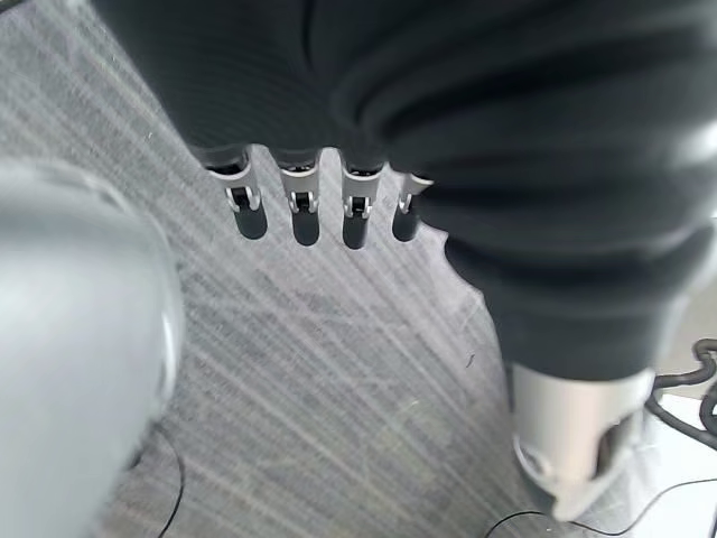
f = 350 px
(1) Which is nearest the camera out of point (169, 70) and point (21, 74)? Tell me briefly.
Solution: The closer one is point (169, 70).
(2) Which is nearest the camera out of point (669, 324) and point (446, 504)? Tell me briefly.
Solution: The closer one is point (669, 324).
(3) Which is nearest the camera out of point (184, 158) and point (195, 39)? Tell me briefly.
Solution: The closer one is point (195, 39).
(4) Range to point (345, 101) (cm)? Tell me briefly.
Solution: It's 6.9cm away.
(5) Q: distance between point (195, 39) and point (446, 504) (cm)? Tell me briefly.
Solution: approx 120.2cm
